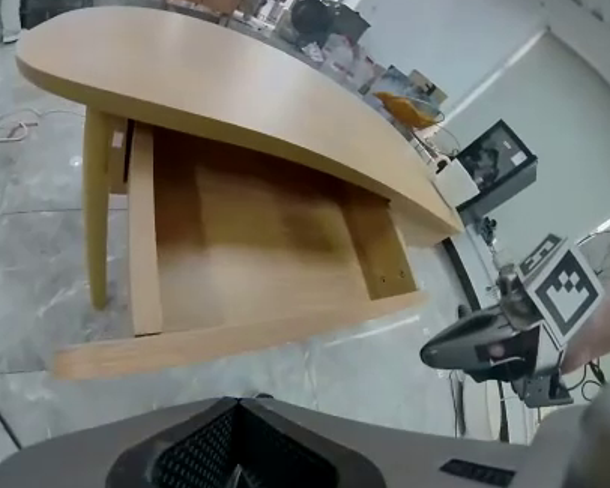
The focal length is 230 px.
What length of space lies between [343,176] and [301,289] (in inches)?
5.27

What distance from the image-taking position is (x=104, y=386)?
0.274 meters

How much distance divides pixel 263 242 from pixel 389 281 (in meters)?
0.203

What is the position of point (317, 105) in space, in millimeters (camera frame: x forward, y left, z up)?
(312, -26, 196)

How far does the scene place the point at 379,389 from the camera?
2.563 feet

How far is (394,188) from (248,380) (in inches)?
20.24

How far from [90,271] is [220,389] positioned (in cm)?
38.6

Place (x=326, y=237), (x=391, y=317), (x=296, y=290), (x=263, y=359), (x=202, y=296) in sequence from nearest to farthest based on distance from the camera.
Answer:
1. (x=202, y=296)
2. (x=296, y=290)
3. (x=326, y=237)
4. (x=263, y=359)
5. (x=391, y=317)

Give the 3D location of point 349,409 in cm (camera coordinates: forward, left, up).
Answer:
(64.7, -17.6, -53.2)

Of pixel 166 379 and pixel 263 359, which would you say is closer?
pixel 166 379

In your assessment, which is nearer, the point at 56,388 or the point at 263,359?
the point at 56,388

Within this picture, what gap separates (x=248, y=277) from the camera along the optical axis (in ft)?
0.752

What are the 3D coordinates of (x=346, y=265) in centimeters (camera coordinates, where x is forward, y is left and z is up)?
(34.9, -6.3, -3.1)

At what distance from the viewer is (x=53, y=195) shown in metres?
0.377

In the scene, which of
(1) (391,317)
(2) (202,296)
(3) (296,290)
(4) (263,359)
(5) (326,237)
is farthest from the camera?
(1) (391,317)

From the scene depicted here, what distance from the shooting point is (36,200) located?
339 millimetres

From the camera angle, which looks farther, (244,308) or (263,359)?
(263,359)

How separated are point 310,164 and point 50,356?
57.2 cm

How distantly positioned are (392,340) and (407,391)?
0.804 feet

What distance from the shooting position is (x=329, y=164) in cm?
21.9

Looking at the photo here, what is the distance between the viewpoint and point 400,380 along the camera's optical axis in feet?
2.930

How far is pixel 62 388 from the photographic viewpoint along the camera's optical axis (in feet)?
0.705

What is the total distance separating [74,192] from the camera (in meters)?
0.422
